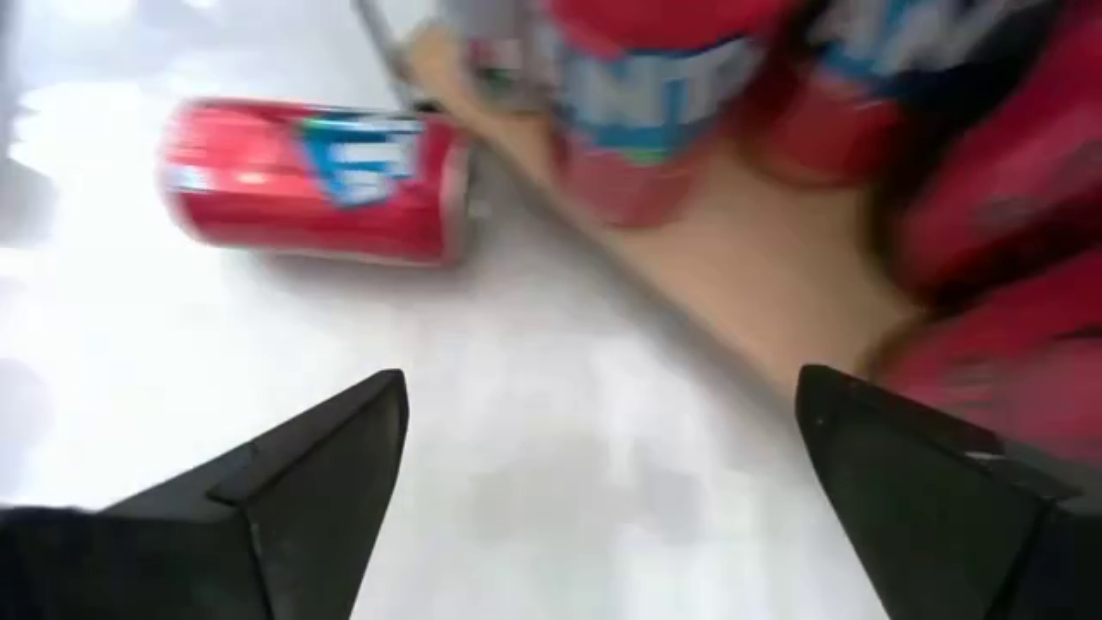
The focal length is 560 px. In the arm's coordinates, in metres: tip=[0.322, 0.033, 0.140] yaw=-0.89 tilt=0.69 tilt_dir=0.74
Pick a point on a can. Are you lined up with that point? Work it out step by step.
Can: pixel (637, 173)
Going straight down, the gripper lands at: (587, 463)
Error right in the image ≈ 0.016 m
Error up in the image ≈ 0.081 m
Image right, in the arm's axes = (cos(yaw), sin(yaw)) = (cos(-0.89), sin(-0.89)) = (0.629, -0.777)
Image up, in the arm's axes = (-sin(yaw), cos(yaw)) = (0.777, 0.629)
Move = error right × image right + error up × image up = 0.016 × (0.629, -0.777) + 0.081 × (0.777, 0.629) = (0.073, 0.039) m
Goal = tip + move = (0.322, 0.033) + (0.073, 0.039) = (0.395, 0.072) m
Length of the move = √(0.073² + 0.039²) = 0.083 m
Lined up (within 0.02 m)? 0.083 ≥ 0.02, so no
